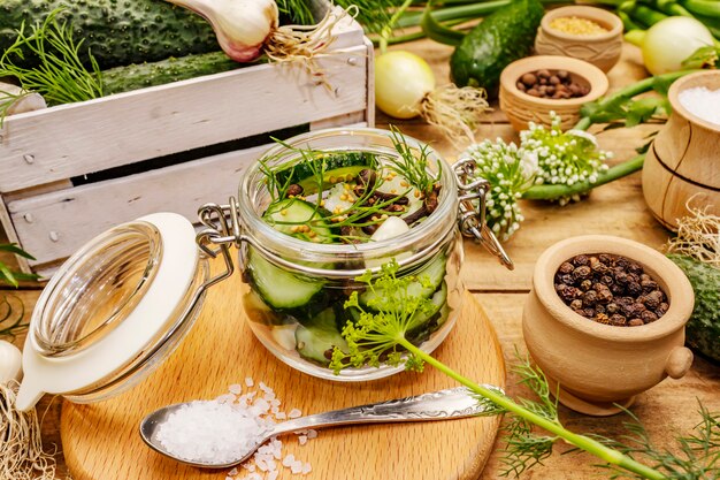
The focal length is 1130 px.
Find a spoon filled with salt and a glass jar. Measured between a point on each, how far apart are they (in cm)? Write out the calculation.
Spoon filled with salt: pixel (251, 431), depth ≈ 46.4 cm
Glass jar: pixel (342, 263), depth ≈ 44.9 cm
Offset across the image ≈ 7.9 cm
Depth offset = 46.4 - 44.9 = 1.5 cm
Distance = √(offset across the image² + depth offset²) = √(7.9² + 1.5²) = 8.0 cm
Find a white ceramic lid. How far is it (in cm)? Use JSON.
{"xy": [124, 330], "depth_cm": 45.1}
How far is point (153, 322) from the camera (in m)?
0.452
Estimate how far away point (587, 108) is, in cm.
64.6
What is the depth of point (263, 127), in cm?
60.3
